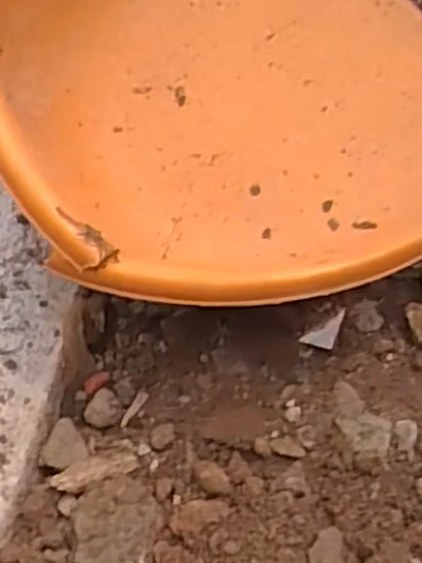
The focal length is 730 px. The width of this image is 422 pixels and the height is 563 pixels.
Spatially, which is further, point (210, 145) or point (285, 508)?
point (210, 145)

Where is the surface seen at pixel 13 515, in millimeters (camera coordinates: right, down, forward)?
(-133, 157, 504)

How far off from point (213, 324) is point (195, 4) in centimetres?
27.9

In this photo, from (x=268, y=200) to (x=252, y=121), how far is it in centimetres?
7.6

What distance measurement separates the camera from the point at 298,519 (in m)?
0.469

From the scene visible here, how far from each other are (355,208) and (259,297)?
163 millimetres

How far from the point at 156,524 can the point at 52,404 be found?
117 millimetres

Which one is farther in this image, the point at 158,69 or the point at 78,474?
the point at 158,69

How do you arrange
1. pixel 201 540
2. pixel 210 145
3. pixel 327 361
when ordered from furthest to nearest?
1. pixel 210 145
2. pixel 327 361
3. pixel 201 540

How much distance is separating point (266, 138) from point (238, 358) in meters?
0.178

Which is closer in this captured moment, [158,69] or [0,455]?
[0,455]

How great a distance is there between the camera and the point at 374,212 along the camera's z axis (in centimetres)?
53.2

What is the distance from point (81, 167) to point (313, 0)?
0.253 meters

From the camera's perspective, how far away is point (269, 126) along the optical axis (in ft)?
1.926

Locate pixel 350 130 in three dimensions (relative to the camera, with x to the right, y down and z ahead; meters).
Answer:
(0.112, -0.122, 0.575)

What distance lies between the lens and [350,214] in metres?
0.538

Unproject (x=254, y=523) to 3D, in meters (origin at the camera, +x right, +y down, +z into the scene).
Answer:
(0.028, 0.157, 0.471)

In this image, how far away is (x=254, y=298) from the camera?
41.4 centimetres

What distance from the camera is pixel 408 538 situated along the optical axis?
43.7cm

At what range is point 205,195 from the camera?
0.572 meters

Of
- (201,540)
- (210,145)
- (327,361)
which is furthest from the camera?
(210,145)

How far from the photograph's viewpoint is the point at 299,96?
0.598 m

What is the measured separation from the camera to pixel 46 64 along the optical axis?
0.573 metres
